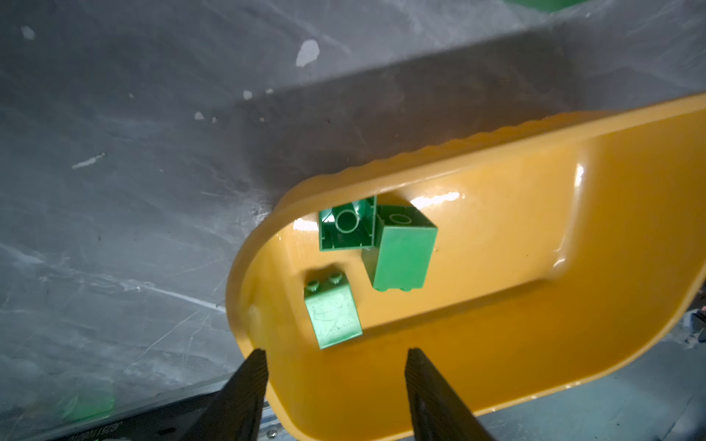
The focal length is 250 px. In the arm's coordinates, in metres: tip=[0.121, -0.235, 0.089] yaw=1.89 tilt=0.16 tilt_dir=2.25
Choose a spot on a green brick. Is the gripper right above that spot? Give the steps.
Green brick: at (398, 259)
Spot straight below the gripper: (320, 254)
Gap right in the image ≈ 0.040 m
Gap up in the image ≈ 0.012 m (as if seen from straight overhead; perspective puts the point's pixel below the landing spot)
Image right, in the arm's axes = (cos(yaw), sin(yaw)) = (cos(1.89), sin(1.89)) = (-0.314, 0.949)
Image up, in the arm's axes = (-sin(yaw), cos(yaw)) = (-0.949, -0.314)
Move = gap right × image right + gap up × image up = 0.040 × (-0.314, 0.949) + 0.012 × (-0.949, -0.314) = (-0.024, 0.034) m
New position = tip + move = (0.121, -0.235) + (-0.024, 0.034) = (0.097, -0.201) m
Distance to move = √((-0.024)² + 0.034²) = 0.042 m
Lined up (within 0.02 m)? 0.042 ≥ 0.02, so no
